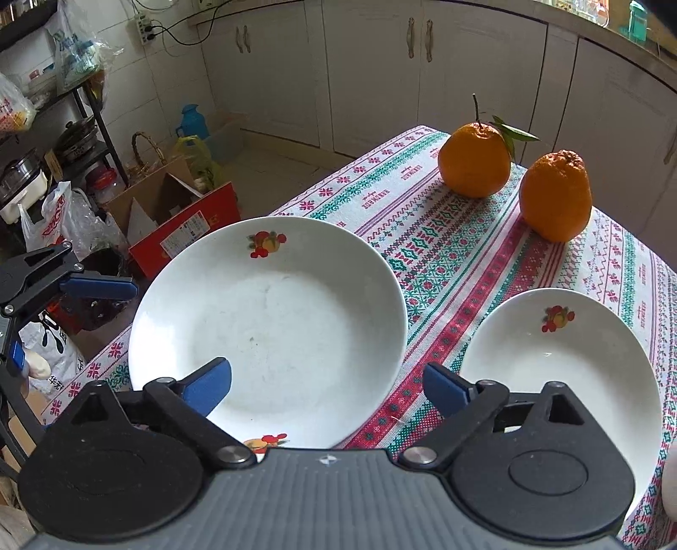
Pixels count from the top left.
1. Nearer to camera: pixel (507, 290), or pixel (352, 157)?
pixel (507, 290)
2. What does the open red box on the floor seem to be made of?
Cardboard
3. Is the large plate at (271, 322) farther from the camera than the point at (457, 237)? (Y/N)
N
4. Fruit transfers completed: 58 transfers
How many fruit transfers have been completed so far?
58 fruit transfers have been completed.
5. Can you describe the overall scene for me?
A black and grey gripper reaches over a table covered with a colourful patterned cloth, where two white plates and two orange citrus fruits are set out. Behind the table are pale cupboards, and on the left there is a cluttered area with shelves, plastic bags and an open red box.
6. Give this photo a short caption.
Robot gripper over a kitchen table
7. distance from camera to pixel (102, 204)? Round it.
about 105 cm
